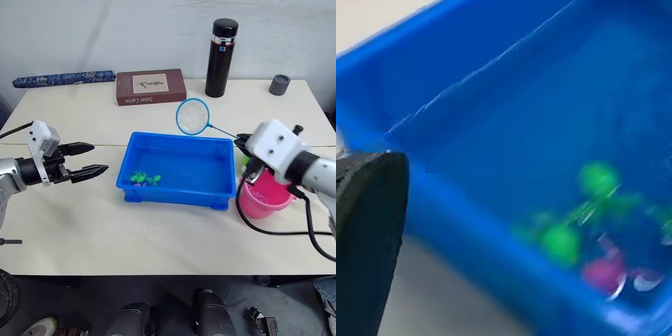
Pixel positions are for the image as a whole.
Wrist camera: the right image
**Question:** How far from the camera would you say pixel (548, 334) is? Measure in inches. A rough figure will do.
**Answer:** 8 in

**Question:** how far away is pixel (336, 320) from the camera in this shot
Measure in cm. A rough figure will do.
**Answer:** 6 cm

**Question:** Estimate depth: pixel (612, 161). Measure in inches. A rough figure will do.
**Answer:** 11 in

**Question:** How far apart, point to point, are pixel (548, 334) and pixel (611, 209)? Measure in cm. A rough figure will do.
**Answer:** 8 cm

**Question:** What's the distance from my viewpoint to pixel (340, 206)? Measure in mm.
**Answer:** 68 mm

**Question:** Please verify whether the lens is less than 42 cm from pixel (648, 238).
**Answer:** Yes

